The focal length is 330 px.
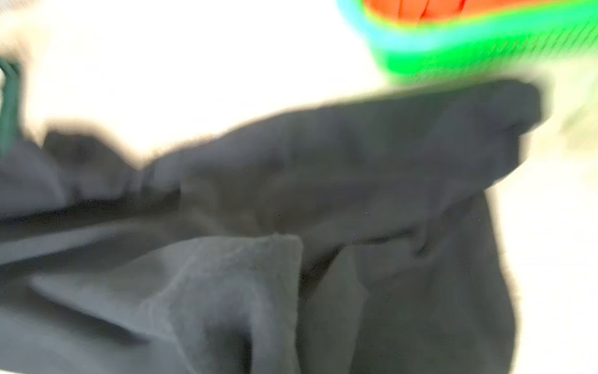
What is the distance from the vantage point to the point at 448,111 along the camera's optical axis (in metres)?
0.293

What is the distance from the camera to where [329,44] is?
38.1 centimetres

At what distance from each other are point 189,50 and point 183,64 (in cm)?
2.0

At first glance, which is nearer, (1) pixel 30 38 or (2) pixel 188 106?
(2) pixel 188 106

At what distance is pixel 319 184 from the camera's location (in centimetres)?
29.4

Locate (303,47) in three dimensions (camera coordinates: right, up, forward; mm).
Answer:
(3, 150, 386)

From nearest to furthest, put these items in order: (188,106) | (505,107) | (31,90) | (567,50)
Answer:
1. (505,107)
2. (567,50)
3. (188,106)
4. (31,90)

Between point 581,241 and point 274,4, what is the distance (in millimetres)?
383

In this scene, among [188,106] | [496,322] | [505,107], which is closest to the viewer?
[496,322]

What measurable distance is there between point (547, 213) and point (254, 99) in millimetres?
293

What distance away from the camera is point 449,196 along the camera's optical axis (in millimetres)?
280

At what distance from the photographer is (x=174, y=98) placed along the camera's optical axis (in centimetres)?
39.2

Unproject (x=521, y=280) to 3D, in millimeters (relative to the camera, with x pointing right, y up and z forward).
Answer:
(178, -71, 280)

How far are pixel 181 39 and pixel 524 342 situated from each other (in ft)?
1.528

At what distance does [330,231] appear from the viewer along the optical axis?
0.271 m

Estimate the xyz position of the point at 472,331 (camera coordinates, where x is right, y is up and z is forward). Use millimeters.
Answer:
(128, -102, 254)

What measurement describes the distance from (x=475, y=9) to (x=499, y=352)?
26.5cm

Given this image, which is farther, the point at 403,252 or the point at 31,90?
the point at 31,90

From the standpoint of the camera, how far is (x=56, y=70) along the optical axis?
440 millimetres

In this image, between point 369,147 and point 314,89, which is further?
point 314,89

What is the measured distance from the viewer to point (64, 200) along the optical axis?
0.310 metres

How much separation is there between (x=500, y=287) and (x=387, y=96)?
0.582 ft

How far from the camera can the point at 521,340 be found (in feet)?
0.875
